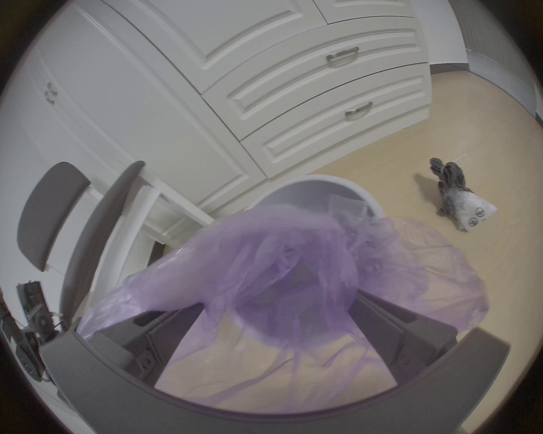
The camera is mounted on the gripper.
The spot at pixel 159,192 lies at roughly 11.2 inches from the camera.
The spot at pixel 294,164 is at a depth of 20.4 inches.
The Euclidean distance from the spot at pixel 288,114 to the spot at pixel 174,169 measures 17.1 inches.
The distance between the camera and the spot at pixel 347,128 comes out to 16.5 inches.
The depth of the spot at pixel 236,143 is 17.0 inches.
